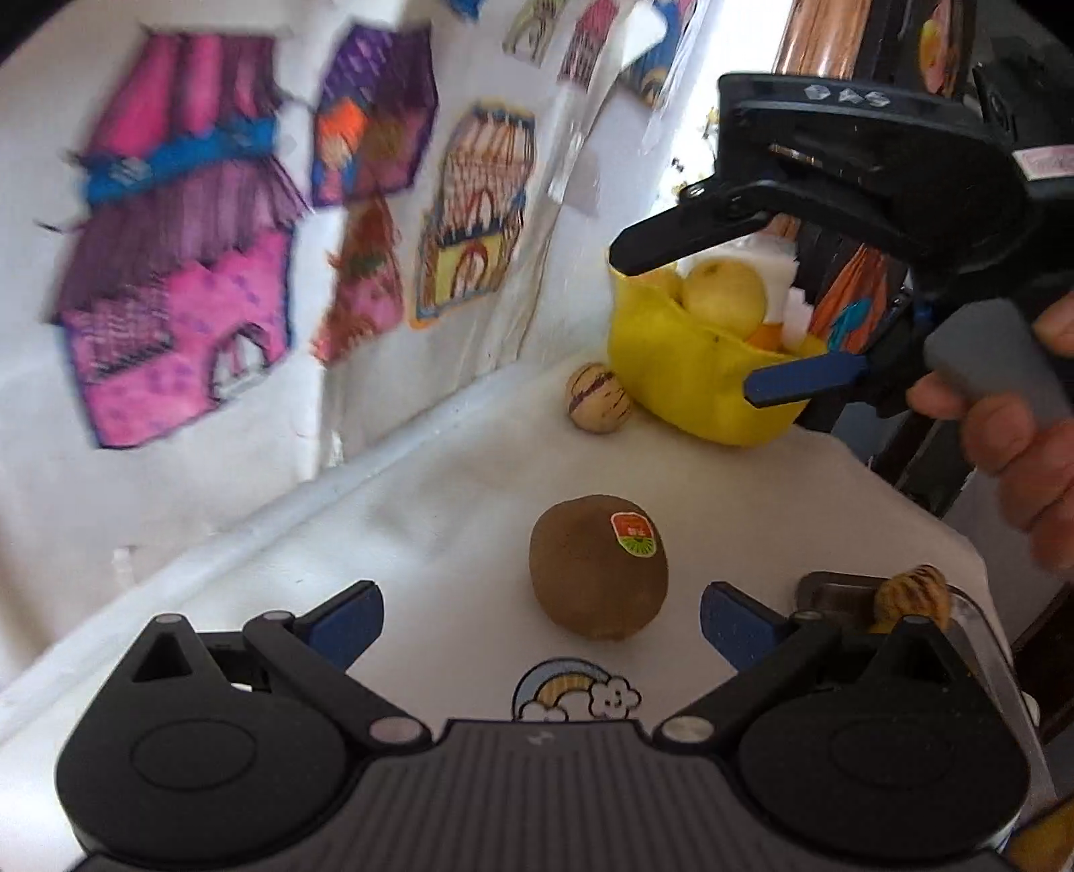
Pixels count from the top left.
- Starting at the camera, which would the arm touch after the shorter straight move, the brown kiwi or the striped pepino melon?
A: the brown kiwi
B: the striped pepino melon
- A: the brown kiwi
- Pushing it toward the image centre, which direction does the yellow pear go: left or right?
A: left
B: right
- A: left
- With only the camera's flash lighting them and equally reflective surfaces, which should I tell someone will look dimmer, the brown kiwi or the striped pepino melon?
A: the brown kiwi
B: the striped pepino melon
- B: the striped pepino melon
